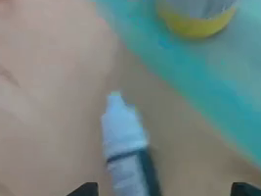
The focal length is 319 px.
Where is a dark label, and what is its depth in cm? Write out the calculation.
Position in the image: (127, 167)
Endpoints: (113, 188), (145, 180)
Span in the image = √((145 - 113)² + (188 - 180)²) = 33 px
Actual span ≈ 1.3 cm
Distance = focal length · actual span / span in the image = 319 · 1.3 / 33 = 12.6 cm
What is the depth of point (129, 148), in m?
0.123
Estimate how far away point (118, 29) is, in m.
0.143
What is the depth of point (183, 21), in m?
0.129
